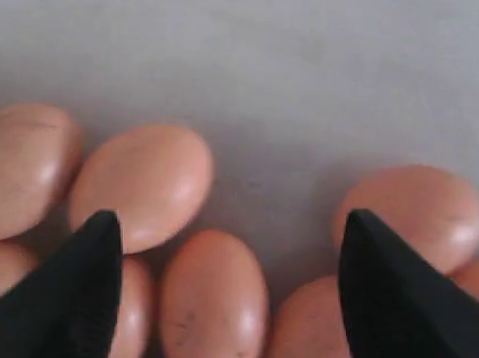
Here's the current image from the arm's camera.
I need the approach-axis distance from the fingertips to the brown egg at x=150, y=175. Measure in m.

Approximately 0.074 m.

